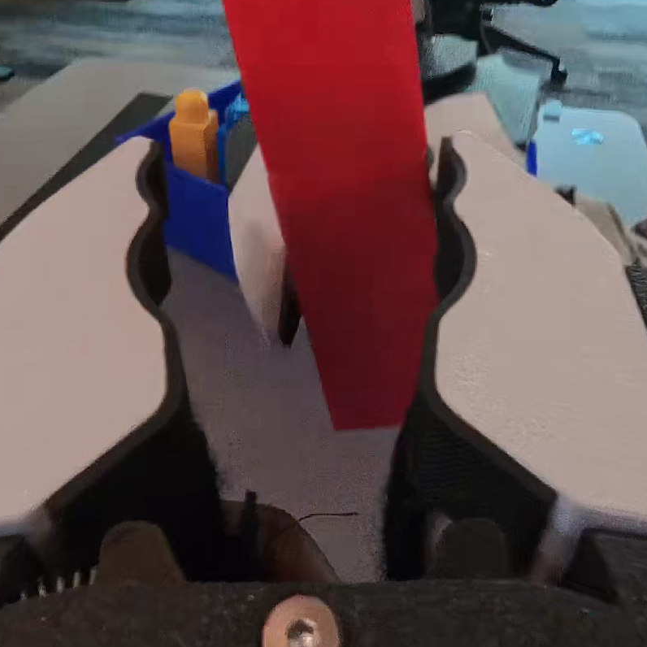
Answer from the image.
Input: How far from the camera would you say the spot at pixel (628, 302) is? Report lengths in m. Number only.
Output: 0.088
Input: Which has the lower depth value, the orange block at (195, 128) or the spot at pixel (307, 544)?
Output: spot at pixel (307, 544)
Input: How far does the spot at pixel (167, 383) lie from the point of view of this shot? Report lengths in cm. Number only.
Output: 7.8
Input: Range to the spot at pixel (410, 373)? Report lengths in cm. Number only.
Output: 15.7
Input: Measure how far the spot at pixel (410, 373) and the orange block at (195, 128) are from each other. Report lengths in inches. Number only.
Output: 15.9
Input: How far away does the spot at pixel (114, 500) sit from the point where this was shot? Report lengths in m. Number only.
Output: 0.071
